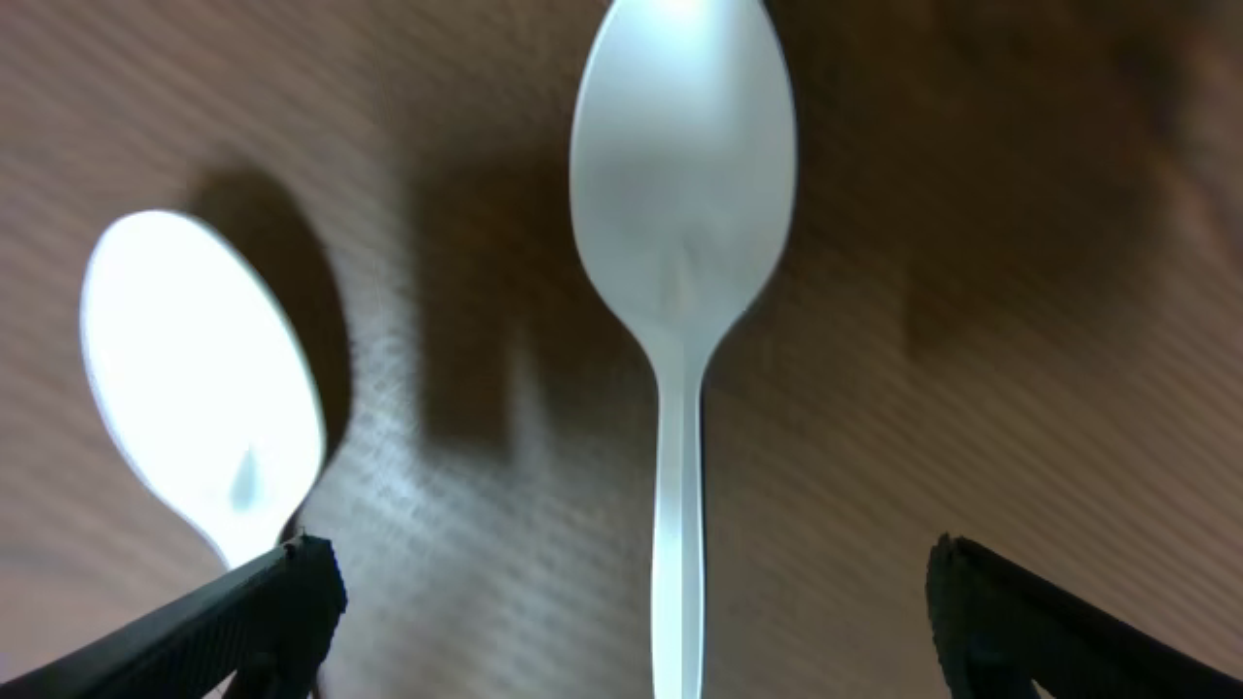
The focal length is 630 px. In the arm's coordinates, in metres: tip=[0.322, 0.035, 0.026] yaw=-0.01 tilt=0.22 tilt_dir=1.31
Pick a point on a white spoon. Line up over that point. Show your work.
White spoon: at (191, 352)
Spot straight below the gripper: (613, 468)
Error right in the image: about -0.079 m
Error up in the image: about 0.026 m
Image right, in the arm's axes = (cos(yaw), sin(yaw)) = (cos(-0.01), sin(-0.01)) = (1.000, -0.010)
Image up, in the arm's axes = (-sin(yaw), cos(yaw)) = (0.010, 1.000)
Move = error right * image right + error up * image up = -0.079 * (1.000, -0.010) + 0.026 * (0.010, 1.000) = (-0.079, 0.027) m
New position = tip + move = (0.322, 0.035) + (-0.079, 0.027) = (0.243, 0.062) m
Length of the move = sqrt((-0.079)^2 + 0.027^2) = 0.083 m
Lined up already (within 0.02 m)? 0.083 >= 0.02, so no
